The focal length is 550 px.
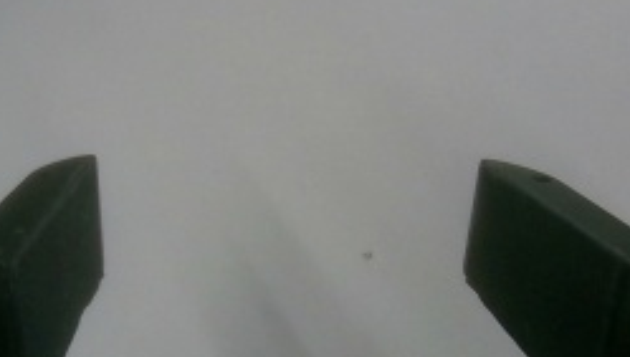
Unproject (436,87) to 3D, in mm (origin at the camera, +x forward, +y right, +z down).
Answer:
(231, 48, -37)

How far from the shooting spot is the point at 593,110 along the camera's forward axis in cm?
22.9

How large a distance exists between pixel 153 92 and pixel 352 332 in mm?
122

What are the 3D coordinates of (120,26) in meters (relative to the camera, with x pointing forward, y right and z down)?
(0.239, -0.089, -0.069)

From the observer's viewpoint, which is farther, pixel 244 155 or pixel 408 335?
pixel 244 155

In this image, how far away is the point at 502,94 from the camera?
0.756ft

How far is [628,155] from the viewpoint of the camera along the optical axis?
218 millimetres

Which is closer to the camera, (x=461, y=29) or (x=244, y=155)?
(x=244, y=155)

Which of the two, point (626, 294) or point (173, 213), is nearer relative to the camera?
point (626, 294)

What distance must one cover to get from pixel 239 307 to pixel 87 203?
9.5cm

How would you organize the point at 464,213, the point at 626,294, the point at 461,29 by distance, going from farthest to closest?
1. the point at 461,29
2. the point at 464,213
3. the point at 626,294

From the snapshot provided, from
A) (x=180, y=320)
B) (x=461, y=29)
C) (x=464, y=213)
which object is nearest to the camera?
(x=180, y=320)

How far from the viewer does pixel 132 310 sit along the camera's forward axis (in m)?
0.173

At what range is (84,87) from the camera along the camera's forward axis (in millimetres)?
219

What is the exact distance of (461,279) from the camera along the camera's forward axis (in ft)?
0.616

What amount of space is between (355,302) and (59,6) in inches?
7.48

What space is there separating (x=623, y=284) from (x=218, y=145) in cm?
15.7

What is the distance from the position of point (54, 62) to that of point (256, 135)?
9.8 cm

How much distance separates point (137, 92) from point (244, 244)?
0.082 m

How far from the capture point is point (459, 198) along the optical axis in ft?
0.669

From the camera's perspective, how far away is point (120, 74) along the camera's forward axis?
0.224m

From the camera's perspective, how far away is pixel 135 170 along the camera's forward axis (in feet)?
0.657

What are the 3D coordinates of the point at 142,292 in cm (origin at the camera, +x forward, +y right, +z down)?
(17.6, -5.6, 3.7)
